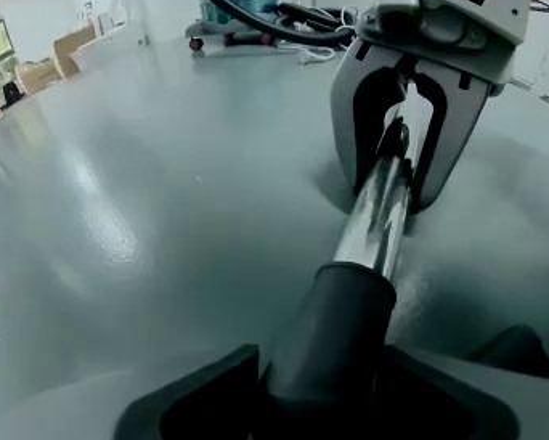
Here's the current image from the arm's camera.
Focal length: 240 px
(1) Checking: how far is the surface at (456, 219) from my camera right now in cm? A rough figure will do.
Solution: roughly 17 centimeters
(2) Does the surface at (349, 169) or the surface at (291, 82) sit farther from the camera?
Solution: the surface at (291, 82)
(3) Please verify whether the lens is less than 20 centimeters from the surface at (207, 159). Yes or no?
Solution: no
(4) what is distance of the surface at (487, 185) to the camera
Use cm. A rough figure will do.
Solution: roughly 20 centimeters
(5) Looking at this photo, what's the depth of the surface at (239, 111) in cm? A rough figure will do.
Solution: roughly 35 centimeters
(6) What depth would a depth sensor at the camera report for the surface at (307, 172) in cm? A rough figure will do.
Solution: roughly 23 centimeters
